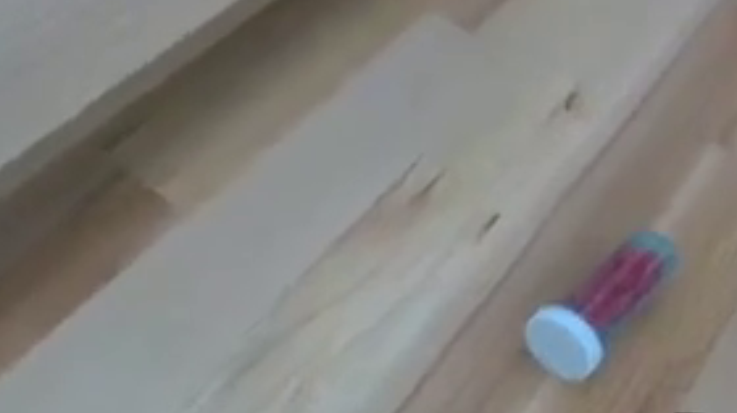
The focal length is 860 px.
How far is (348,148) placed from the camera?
1.081ft

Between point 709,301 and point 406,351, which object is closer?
point 406,351

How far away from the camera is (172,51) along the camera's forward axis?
28.4cm

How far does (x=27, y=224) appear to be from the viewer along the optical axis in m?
0.291

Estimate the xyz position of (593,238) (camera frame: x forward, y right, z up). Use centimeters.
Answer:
(32.2, 8.7, -1.2)

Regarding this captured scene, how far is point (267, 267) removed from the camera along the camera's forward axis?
0.295m

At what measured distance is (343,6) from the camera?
1.222 feet

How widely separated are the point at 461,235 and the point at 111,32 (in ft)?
0.441

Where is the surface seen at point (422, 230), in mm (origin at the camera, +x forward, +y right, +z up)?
(313, 20, -9)

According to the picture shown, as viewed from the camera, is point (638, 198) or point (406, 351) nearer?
point (406, 351)

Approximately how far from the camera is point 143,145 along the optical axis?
1.037 feet

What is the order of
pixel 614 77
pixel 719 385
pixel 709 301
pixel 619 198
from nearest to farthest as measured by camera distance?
pixel 719 385, pixel 709 301, pixel 619 198, pixel 614 77

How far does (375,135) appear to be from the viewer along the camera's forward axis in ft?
1.100

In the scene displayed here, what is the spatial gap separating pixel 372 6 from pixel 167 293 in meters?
0.160

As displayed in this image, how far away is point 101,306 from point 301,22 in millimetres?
148

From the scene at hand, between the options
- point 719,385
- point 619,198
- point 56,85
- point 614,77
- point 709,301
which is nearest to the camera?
point 56,85

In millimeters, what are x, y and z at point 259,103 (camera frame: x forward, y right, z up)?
(335, -40, 38)

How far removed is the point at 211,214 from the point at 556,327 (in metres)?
0.124

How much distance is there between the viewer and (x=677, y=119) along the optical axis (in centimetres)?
36.6

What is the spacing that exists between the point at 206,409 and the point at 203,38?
0.397 feet

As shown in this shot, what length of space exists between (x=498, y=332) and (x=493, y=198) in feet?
0.189

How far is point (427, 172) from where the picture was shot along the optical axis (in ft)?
1.079

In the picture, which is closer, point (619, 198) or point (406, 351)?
point (406, 351)
